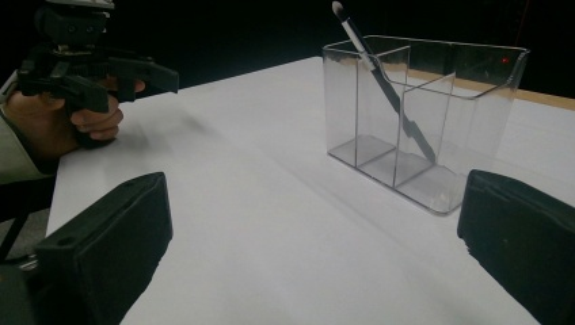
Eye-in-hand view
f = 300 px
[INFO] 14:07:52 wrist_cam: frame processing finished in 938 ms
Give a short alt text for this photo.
Clear divided holder on a white table
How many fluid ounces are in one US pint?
16 US fluid ounces
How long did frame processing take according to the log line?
938 ms
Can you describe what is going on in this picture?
A clear divided holder with a slim brush-like item in it stands on a white table, with dark gripper jaws in front and a hand holding a black device at the left.
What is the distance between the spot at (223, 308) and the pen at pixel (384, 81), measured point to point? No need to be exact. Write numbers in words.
Seventeen centimetres.
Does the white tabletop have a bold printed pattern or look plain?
The white tabletop looks plain, with no bold printed pattern.
